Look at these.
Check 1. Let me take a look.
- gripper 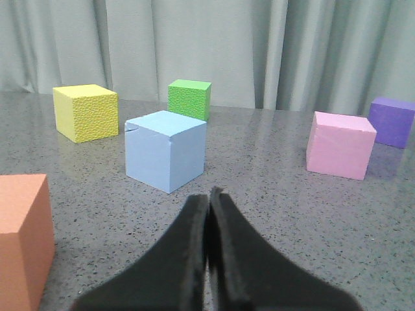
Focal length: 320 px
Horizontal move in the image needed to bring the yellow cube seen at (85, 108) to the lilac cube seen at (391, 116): right.
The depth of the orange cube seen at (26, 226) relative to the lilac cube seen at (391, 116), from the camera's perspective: closer.
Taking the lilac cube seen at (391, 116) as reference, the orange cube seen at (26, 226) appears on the left side in the photo.
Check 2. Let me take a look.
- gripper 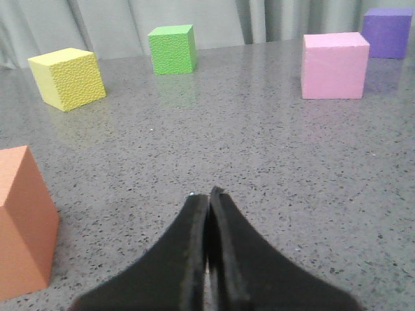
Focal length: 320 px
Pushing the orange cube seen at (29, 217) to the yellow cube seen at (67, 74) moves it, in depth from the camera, farther
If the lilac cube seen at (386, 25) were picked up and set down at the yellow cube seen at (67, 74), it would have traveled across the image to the left.
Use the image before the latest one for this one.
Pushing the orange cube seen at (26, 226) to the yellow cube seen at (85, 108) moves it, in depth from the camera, farther
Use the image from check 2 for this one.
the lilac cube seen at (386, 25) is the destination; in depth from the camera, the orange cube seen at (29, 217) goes farther
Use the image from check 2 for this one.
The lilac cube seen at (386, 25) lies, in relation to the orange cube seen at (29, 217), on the right side of it in the image.
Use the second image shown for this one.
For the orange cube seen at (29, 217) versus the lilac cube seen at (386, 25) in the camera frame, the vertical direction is down.
